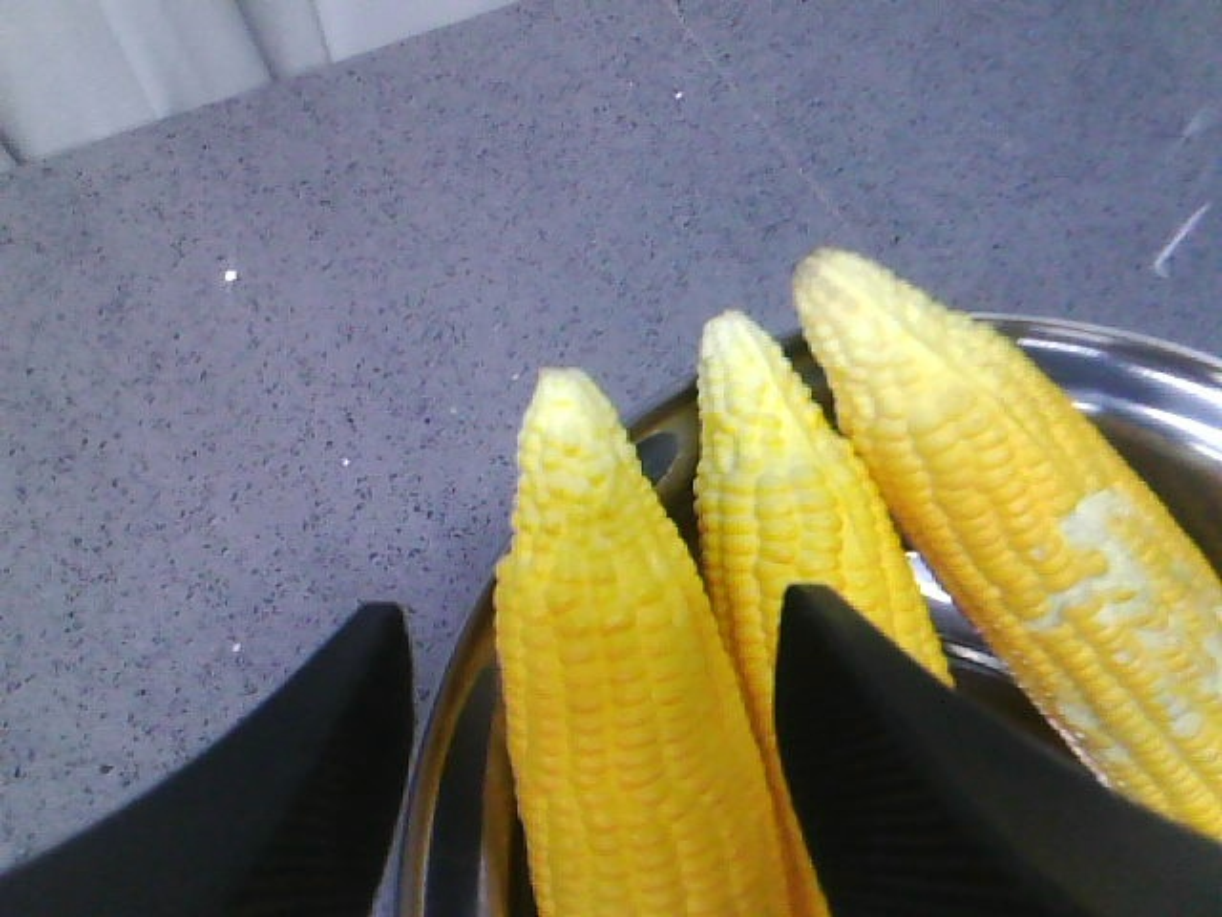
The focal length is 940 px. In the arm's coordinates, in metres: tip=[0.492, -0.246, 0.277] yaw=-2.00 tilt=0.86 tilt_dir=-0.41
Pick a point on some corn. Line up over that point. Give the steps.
Corn: pixel (1051, 543)
Where the gripper would land: (588, 724)
Error right in the picture ≈ 0.092 m
Error up in the picture ≈ 0.037 m
Picture right, in the arm's axes = (cos(yaw), sin(yaw)) = (cos(-2.00), sin(-2.00)) = (-0.416, -0.909)
Picture up, in the arm's axes = (-sin(yaw), cos(yaw)) = (0.909, -0.416)
Move = error right × picture right + error up × picture up = 0.092 × (-0.416, -0.909) + 0.037 × (0.909, -0.416) = (-0.005, -0.099) m
New position = tip + move = (0.492, -0.246) + (-0.005, -0.099) = (0.487, -0.345) m
Length of the move = √((-0.005)² + (-0.099)²) = 0.099 m
Already lined up (within 0.02 m)? 0.099 ≥ 0.02, so no
